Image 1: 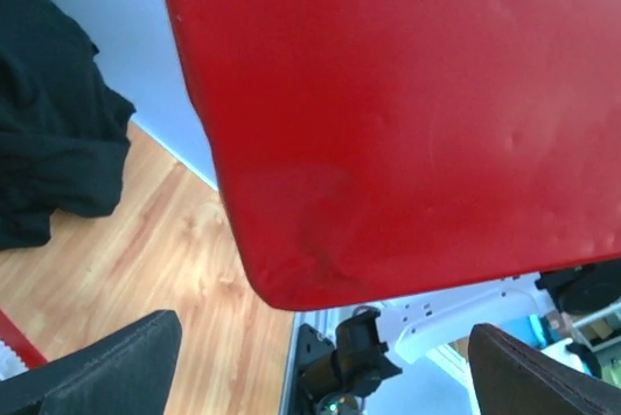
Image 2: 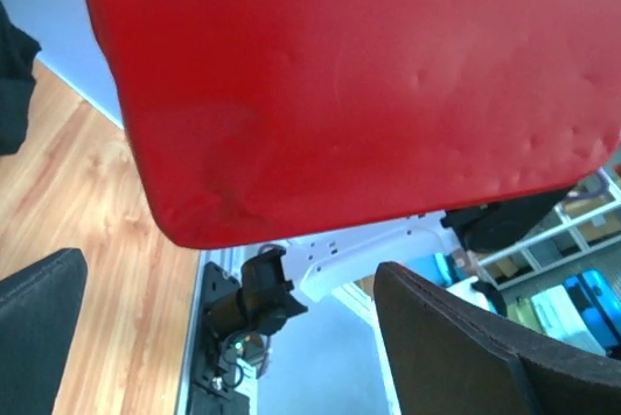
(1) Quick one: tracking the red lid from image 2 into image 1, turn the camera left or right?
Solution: right
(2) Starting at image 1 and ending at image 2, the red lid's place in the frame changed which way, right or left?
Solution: left
